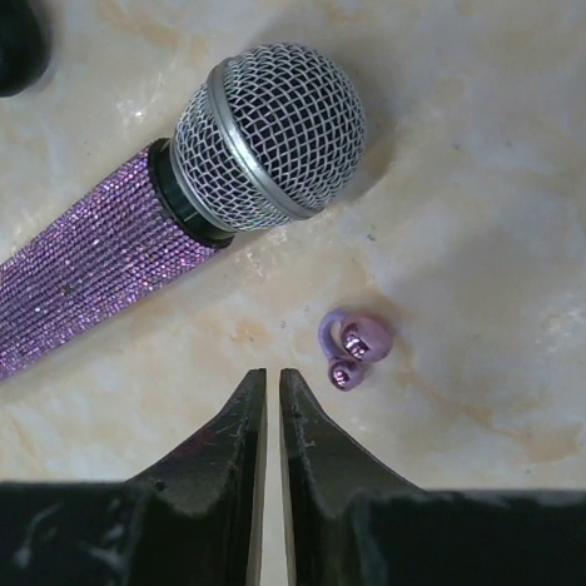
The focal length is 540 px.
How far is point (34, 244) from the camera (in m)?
0.190
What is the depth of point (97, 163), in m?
0.214
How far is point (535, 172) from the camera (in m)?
0.162
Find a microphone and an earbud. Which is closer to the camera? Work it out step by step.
Microphone: at (256, 162), depth ≈ 13.9 cm
Earbud: at (363, 344), depth ≈ 18.5 cm
Depths: 13.9 < 18.5
Closer to the camera: microphone
